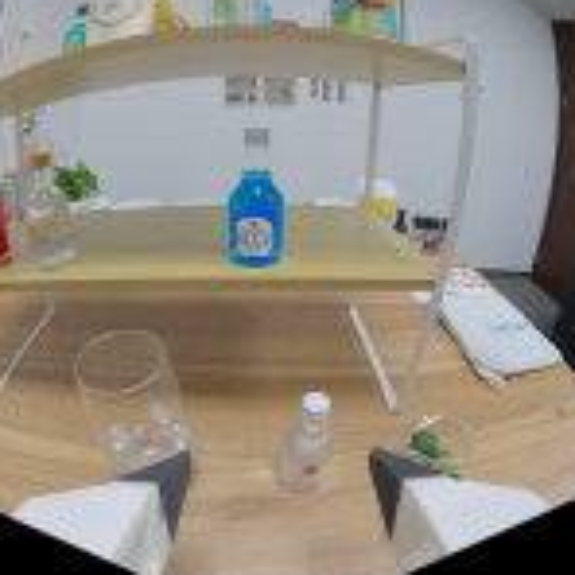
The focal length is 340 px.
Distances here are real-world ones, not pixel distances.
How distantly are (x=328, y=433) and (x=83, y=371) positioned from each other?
0.174 metres

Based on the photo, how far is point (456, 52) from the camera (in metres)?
1.631

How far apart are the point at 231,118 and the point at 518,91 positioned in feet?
7.042

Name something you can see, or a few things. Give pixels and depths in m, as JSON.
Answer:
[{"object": "wooden bench", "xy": [246, 367], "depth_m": 0.385}, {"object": "white two-tier rack", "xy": [413, 273], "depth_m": 0.256}, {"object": "top shelf", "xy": [188, 56], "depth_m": 0.200}]

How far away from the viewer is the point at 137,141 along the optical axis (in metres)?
1.782

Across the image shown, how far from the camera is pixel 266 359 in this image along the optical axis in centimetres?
40.0

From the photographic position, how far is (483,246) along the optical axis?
2348mm

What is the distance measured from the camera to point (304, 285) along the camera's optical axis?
0.796 feet

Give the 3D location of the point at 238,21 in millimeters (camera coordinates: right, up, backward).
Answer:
(-29, 174, -168)

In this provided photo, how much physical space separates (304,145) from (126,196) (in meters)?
1.159

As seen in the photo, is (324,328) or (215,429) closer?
(215,429)

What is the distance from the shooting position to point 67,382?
0.328 metres

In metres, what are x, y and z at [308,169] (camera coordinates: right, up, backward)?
(0.134, 0.721, -1.978)

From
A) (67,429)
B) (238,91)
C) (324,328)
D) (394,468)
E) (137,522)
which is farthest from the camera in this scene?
(238,91)

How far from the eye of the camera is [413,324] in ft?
1.575

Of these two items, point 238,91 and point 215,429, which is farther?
point 238,91

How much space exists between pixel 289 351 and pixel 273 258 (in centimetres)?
19.0

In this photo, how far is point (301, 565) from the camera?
0.610ft
